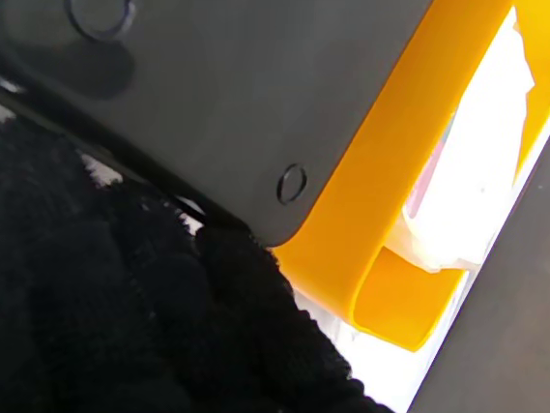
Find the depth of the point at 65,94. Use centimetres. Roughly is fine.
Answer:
Depth: 10 centimetres.
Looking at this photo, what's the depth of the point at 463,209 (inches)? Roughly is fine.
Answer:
The camera is 9 inches from the point at 463,209.
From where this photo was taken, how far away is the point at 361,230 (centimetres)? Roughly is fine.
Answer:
Somewhere near 18 centimetres.
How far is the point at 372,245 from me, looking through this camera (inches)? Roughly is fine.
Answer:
Around 7 inches.
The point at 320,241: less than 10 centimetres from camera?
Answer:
No.
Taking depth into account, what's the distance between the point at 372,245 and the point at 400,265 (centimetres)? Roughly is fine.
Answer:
Approximately 9 centimetres.
